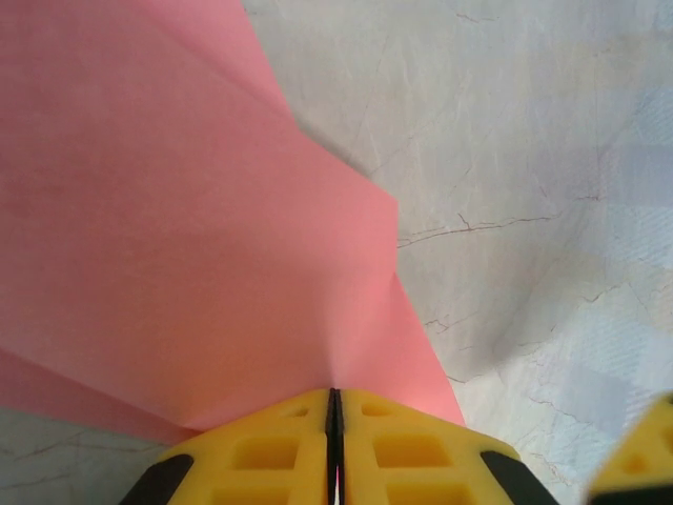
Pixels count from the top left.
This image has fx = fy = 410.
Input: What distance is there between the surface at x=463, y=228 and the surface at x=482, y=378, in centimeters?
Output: 5.7 cm
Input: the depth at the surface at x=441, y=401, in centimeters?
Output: 12.4 cm
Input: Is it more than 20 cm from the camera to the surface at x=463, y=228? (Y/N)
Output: N
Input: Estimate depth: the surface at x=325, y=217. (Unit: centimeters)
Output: 8.3 cm
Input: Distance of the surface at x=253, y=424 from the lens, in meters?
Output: 0.072 m
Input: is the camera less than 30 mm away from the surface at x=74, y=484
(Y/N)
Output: N
